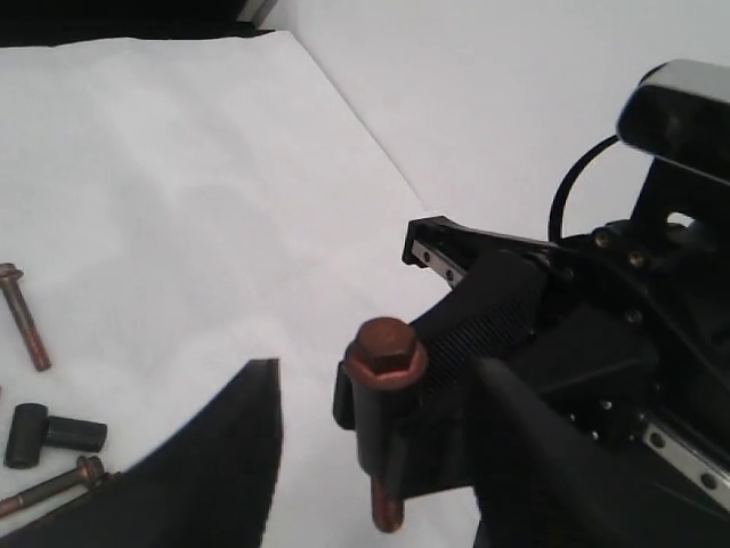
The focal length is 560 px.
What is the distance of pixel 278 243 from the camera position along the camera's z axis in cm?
54.7

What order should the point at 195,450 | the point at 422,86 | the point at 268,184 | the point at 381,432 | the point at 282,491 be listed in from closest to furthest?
the point at 195,450, the point at 381,432, the point at 282,491, the point at 268,184, the point at 422,86

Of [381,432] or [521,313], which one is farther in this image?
[521,313]

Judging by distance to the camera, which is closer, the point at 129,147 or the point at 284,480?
the point at 284,480

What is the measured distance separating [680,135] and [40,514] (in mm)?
357

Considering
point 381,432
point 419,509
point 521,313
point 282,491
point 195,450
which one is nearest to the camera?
point 195,450

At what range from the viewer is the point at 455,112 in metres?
0.700

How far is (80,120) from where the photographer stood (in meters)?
0.471

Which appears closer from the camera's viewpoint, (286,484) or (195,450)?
(195,450)

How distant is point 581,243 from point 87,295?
0.339 metres

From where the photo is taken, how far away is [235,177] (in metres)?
0.556

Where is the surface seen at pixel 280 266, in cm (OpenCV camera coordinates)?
(-8.1, 1.6, 53.1)

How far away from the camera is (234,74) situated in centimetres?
64.2

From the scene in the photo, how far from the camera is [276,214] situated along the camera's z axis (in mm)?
566

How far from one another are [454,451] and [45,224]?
369mm

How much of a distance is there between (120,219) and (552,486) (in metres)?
0.437

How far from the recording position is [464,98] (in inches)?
27.05

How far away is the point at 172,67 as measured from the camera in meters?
0.581

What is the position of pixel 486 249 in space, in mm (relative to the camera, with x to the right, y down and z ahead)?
(45, 0, 211)

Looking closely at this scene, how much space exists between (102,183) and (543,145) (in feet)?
1.547

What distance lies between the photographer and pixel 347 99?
0.772 meters

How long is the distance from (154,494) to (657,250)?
0.166 metres

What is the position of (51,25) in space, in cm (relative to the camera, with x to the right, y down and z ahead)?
(-28.2, -20.1, 51.1)
